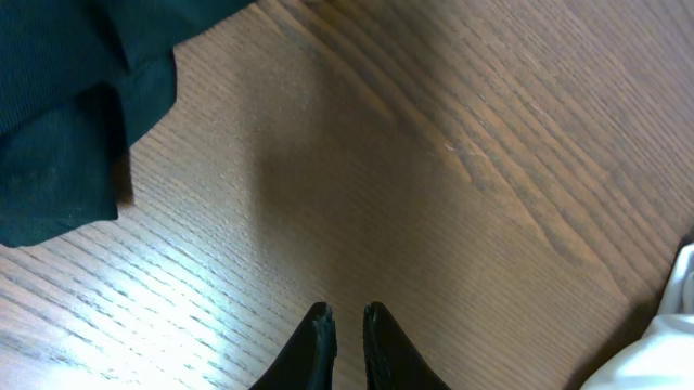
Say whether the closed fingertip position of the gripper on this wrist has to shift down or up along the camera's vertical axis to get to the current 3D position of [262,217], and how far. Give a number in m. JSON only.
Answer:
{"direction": "up", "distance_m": 0.023}

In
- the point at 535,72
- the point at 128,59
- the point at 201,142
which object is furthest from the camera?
the point at 535,72

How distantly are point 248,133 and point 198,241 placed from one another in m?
0.059

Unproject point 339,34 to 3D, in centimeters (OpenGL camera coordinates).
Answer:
(-0.5, 8.8, -19.1)

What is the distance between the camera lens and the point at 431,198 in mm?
209

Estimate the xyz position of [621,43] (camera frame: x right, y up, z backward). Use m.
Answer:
(0.195, 0.109, -0.249)

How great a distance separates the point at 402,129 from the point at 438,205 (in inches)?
1.97

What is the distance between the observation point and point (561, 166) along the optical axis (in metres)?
0.236

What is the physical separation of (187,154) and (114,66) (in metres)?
0.047

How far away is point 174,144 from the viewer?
0.170m

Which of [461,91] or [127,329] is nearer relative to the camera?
[127,329]

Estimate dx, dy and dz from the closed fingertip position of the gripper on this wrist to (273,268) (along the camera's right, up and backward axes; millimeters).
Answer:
(-39, -4, -89)

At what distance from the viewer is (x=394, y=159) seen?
0.202 m

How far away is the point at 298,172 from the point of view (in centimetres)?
18.7

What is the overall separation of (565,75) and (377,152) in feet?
0.480

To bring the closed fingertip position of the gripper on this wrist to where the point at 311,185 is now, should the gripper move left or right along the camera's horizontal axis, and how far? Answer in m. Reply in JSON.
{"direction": "left", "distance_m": 0.019}

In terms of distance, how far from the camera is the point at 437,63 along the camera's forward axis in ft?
0.684

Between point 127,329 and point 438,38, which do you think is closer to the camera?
point 127,329

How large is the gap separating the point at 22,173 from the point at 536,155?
0.868 feet

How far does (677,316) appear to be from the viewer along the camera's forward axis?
24.7 cm

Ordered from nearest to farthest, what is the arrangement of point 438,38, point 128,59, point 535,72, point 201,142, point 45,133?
1. point 45,133
2. point 128,59
3. point 201,142
4. point 438,38
5. point 535,72

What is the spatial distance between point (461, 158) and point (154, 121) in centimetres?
16.8

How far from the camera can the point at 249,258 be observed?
0.181 meters

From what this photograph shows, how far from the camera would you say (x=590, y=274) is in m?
0.245

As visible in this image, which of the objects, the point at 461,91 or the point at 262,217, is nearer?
the point at 262,217

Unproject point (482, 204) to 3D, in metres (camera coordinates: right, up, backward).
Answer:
(0.082, -0.005, -0.219)

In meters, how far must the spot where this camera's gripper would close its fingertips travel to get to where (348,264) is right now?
0.101
